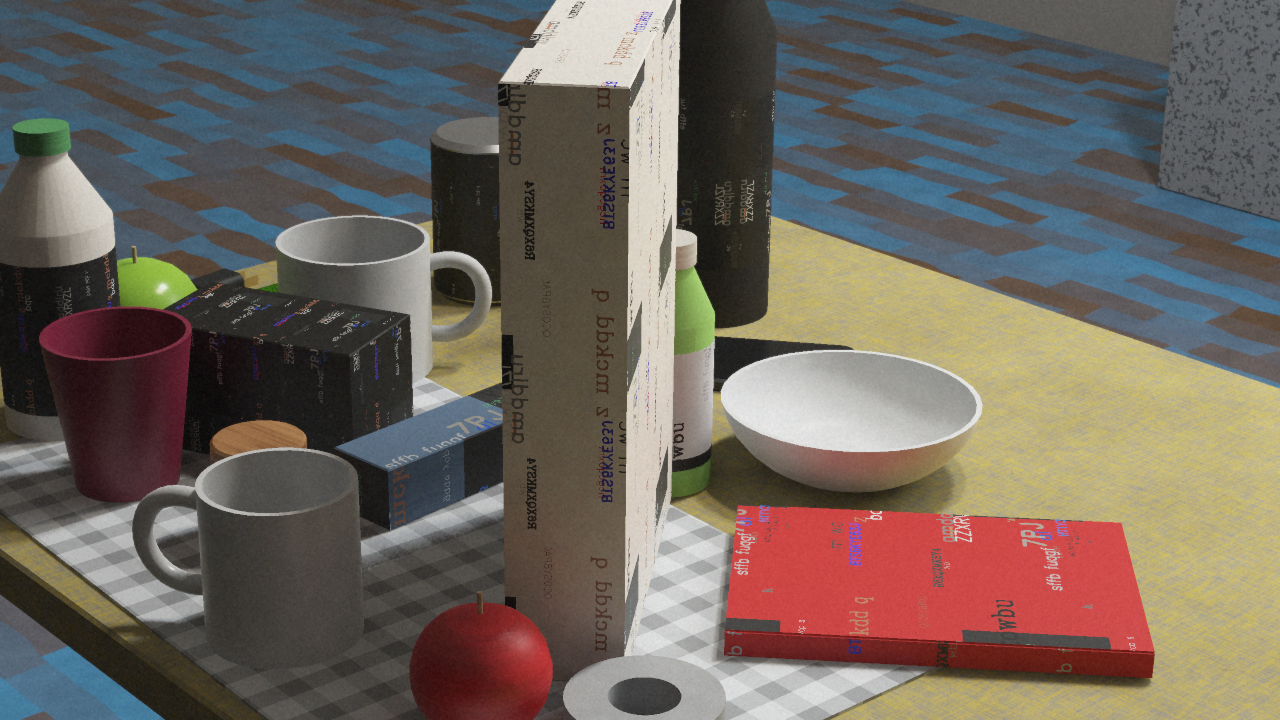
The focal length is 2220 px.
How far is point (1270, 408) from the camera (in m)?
1.314
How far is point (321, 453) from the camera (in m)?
1.049
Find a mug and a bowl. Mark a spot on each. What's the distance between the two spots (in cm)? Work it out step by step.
Mug: at (269, 560), depth ≈ 99.5 cm
Bowl: at (850, 417), depth ≈ 127.0 cm
Offset across the image ≈ 29.2 cm
Depth offset = 127.0 - 99.5 = 27.5 cm
Total distance = √(offset across the image² + depth offset²) = √(29.2² + 27.5²) = 40.1 cm
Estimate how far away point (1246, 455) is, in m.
1.251
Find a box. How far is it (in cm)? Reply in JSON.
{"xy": [588, 318], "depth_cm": 94.0}
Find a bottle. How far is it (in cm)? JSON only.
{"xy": [47, 266], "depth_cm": 120.9}
